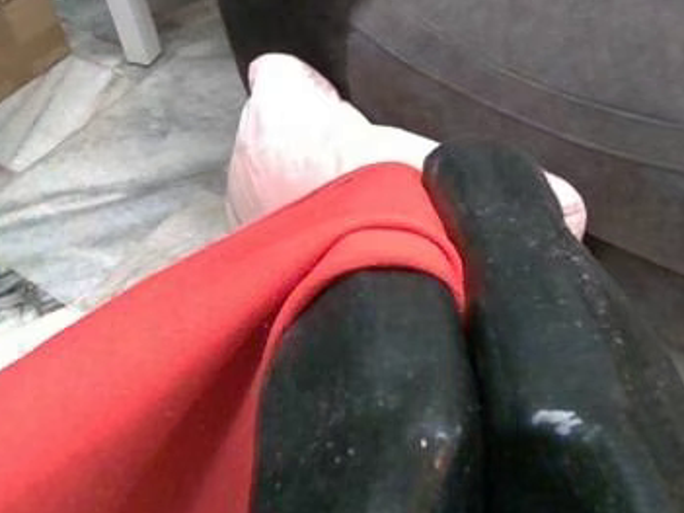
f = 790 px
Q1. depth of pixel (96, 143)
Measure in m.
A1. 1.266 metres

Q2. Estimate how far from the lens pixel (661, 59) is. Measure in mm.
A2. 647 millimetres

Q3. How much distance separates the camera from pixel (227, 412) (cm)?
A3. 8.1 centimetres

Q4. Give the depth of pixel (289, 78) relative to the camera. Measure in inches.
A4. 32.7 inches

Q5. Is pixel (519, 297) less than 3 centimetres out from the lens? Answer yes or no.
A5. no

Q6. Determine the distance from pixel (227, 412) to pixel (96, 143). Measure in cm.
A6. 126.3 centimetres

